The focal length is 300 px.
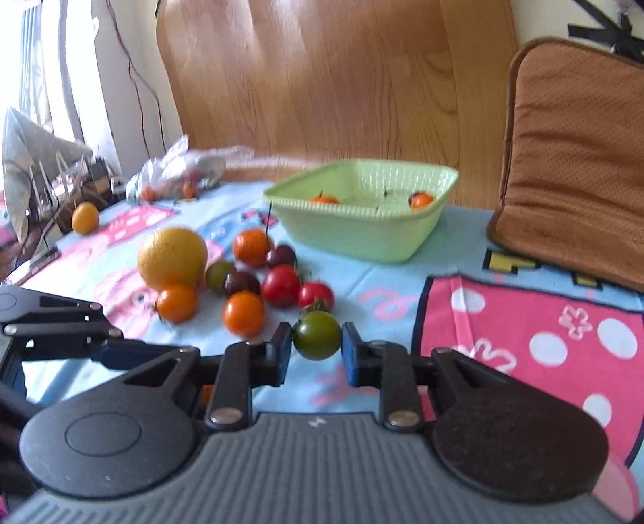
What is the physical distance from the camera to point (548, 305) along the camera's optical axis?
169 mm

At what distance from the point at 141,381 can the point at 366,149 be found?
451mm

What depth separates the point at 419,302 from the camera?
0.660ft

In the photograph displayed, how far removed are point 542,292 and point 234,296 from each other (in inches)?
9.20

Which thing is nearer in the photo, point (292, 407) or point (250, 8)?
point (292, 407)

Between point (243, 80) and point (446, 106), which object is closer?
point (446, 106)

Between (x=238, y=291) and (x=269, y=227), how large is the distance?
0.476ft

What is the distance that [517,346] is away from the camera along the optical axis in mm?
149

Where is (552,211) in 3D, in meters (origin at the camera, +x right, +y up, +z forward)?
(0.292, 0.058, 0.280)

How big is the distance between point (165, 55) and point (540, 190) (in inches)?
33.38

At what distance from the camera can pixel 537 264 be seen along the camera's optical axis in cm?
21.4

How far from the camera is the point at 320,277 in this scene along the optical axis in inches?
9.77

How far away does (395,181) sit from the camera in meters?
0.36

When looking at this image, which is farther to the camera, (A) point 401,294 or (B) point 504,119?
(B) point 504,119

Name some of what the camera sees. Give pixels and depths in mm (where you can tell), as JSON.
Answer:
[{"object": "dark green tomato", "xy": [317, 340], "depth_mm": 136}, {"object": "brown cushion", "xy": [576, 156]}, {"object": "large yellow citrus", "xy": [172, 258], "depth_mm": 224}, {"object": "small orange", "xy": [85, 217], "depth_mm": 470}]

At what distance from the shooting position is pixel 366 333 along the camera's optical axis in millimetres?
186

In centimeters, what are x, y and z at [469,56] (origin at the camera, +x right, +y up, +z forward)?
(19.2, 24.8, 27.2)

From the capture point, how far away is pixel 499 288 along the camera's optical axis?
19.8cm
